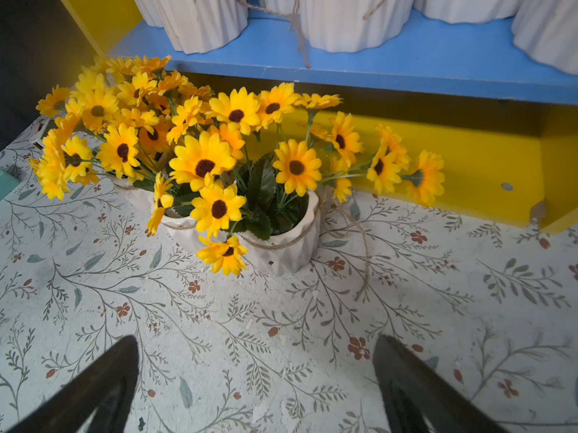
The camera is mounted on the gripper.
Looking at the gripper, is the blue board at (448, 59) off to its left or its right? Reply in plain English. For alignment with the blue board, the direction of travel is right.
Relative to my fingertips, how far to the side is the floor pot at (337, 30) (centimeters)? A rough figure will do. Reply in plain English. Measured left/right from the fingertips, the floor pot at (337, 30) sits 6 centimeters to the right.
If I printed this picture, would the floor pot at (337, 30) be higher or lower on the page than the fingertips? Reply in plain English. The floor pot at (337, 30) is higher in the picture.
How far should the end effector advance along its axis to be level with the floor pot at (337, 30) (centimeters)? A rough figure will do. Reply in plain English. Counting only the direction the gripper points, the floor pot at (337, 30) is ahead of the jaw tips by 17 centimeters.
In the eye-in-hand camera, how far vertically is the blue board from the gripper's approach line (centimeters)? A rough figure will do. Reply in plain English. The vertical component of the blue board's offset from the gripper axis, in the wrist image, is 10 centimeters up.
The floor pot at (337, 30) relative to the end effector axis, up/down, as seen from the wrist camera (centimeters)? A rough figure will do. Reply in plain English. To line the gripper up with the floor pot at (337, 30) in its own frame, it must move 12 centimeters up.
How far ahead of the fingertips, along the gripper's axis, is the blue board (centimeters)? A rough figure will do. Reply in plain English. The remaining forward travel before the fingers are even with the blue board is 15 centimeters.
